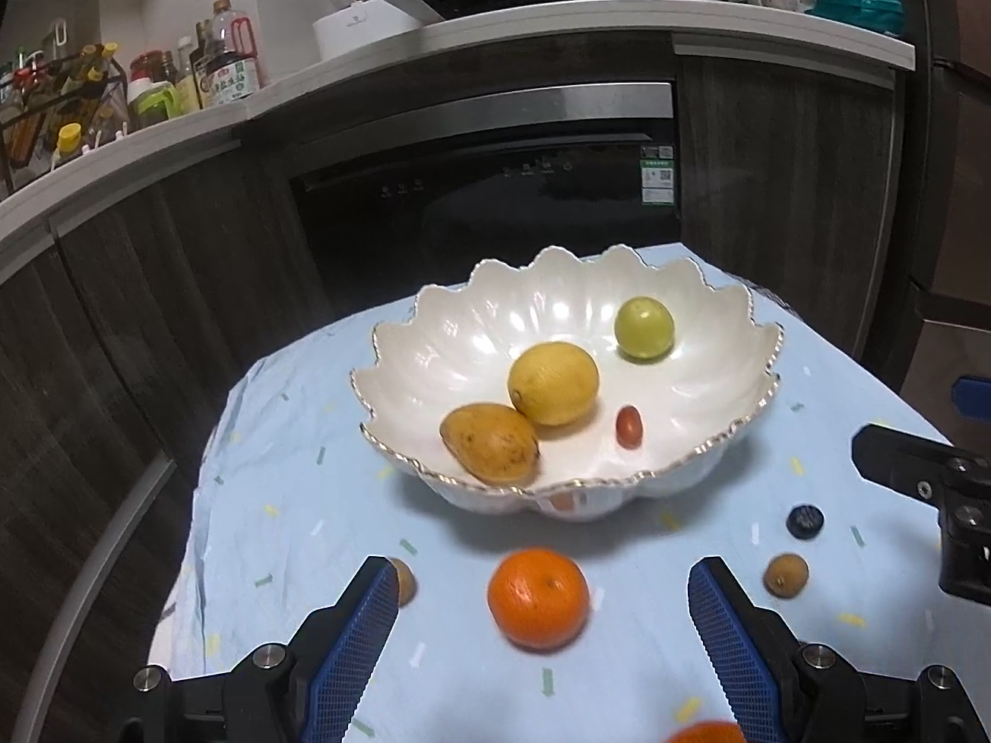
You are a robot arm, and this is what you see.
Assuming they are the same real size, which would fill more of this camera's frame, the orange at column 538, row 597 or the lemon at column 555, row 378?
the orange
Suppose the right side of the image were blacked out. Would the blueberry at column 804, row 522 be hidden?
yes
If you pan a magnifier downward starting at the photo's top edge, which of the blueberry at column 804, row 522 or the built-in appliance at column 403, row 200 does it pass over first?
the built-in appliance
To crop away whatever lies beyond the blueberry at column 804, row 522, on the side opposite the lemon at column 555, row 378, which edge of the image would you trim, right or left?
right
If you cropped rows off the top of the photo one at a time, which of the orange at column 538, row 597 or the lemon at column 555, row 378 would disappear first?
the lemon
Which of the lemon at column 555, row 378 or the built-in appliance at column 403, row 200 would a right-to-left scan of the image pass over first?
the lemon
